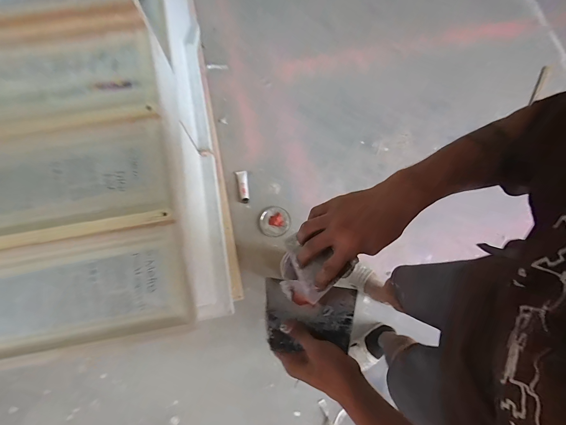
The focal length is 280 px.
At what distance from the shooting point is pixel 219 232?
1016 millimetres

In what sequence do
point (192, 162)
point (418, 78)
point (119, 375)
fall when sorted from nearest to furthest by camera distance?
point (192, 162) < point (119, 375) < point (418, 78)

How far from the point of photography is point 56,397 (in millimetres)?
1132

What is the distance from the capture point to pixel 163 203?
505mm

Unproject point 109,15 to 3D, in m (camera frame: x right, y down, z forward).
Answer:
(-0.321, -0.365, 0.511)

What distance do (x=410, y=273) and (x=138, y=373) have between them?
3.801 feet

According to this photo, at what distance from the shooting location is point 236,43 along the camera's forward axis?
5.297ft

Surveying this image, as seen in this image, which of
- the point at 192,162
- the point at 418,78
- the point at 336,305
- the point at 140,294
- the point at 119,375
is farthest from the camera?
the point at 418,78

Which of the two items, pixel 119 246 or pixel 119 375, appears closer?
pixel 119 246

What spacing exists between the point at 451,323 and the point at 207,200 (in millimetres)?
823

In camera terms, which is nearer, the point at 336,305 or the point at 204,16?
the point at 336,305

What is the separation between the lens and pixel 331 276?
0.37m

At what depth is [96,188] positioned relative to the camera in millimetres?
505

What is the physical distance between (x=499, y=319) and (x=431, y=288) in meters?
0.18

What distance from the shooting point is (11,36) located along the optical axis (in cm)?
51.7

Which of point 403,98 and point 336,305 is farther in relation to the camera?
point 403,98

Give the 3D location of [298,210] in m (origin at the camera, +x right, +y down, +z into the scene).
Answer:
(0.077, -0.012, 1.367)

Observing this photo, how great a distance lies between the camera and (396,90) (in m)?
1.54

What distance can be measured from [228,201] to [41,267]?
35.90 inches

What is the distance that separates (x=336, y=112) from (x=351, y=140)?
0.569ft

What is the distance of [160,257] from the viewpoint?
0.50 m

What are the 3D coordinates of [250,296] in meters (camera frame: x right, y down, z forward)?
(-0.150, 0.393, 1.289)

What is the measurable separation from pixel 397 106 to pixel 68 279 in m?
1.72
